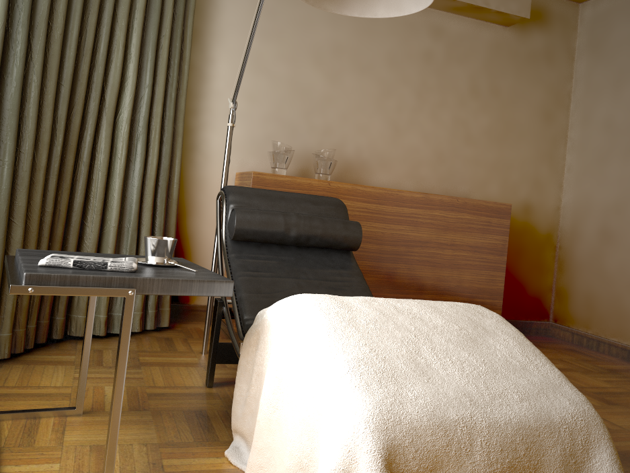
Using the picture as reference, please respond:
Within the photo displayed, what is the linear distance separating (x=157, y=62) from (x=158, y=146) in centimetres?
43

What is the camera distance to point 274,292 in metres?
2.24

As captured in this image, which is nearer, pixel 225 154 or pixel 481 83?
pixel 225 154

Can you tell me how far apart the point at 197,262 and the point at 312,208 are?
3.75ft

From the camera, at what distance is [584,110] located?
424 centimetres

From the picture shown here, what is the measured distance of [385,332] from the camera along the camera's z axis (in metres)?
1.42

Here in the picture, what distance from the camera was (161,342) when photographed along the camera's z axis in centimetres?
298

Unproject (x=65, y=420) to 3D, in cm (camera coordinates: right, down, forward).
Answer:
(-77, 57, 190)

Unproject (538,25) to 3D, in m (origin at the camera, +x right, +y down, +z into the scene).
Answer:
(1.63, -1.53, 4.22)

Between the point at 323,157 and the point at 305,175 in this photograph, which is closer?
the point at 323,157

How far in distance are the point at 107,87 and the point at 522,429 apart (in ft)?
7.67

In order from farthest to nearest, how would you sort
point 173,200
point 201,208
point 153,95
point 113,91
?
point 201,208, point 173,200, point 153,95, point 113,91

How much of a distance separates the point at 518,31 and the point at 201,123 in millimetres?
2387

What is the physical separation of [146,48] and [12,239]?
3.81 feet

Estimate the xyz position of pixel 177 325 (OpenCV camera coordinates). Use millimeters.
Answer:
(-775, 496, 3393)

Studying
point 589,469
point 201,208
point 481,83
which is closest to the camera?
point 589,469

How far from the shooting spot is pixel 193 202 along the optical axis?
3.48 meters

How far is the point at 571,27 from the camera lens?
14.2ft

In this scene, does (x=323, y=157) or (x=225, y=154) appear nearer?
(x=225, y=154)

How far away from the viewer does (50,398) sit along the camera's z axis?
206 cm

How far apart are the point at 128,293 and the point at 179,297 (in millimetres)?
2074

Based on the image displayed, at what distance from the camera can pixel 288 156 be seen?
3.30 meters

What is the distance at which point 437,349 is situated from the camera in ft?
4.59
